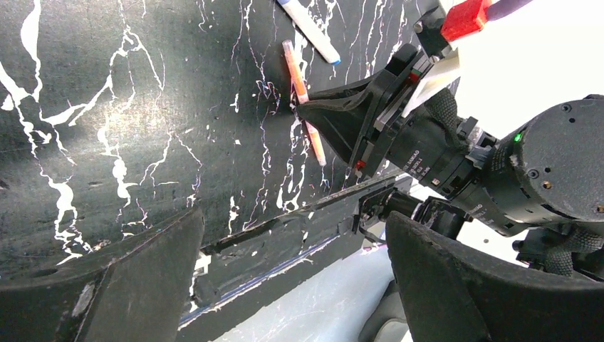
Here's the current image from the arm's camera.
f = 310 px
The lateral correction needed for the white marker @ [327, 55] is to the right.
Ignoring sideways offset, the white marker @ [327, 55] is ahead of the fingertips along the gripper's axis by 0.21 meters.
Right now, the pen @ [292, 64] is 0.17 meters from the gripper tips.
